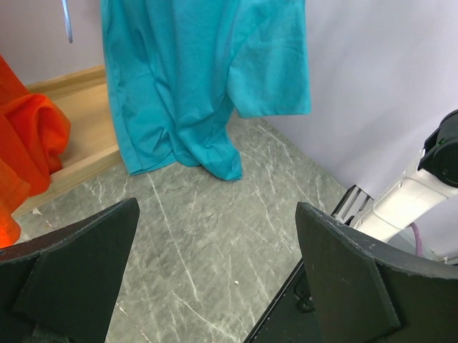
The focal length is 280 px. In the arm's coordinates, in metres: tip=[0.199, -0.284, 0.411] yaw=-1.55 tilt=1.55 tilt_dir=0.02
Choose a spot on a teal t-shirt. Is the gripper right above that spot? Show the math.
Teal t-shirt: at (187, 61)
Spot straight below the gripper: (144, 329)
Offset right in the picture: about -0.027 m (as if seen from straight overhead; perspective puts the point's pixel right of the landing spot)
Offset up in the picture: about 0.354 m
Picture right, in the arm's axes = (cos(yaw), sin(yaw)) = (cos(-1.55), sin(-1.55)) = (0.021, -1.000)
Picture up, in the arm's axes = (-sin(yaw), cos(yaw)) = (1.000, 0.021)
Move = offset right * picture right + offset up * picture up = -0.027 * (0.021, -1.000) + 0.354 * (1.000, 0.021) = (0.353, 0.034) m
Target = tip + move = (0.199, -0.284) + (0.353, 0.034) = (0.552, -0.250) m
Distance to move = sqrt(0.353^2 + 0.034^2) = 0.355 m
Lined up (within 0.02 m)? 0.355 >= 0.02, so no
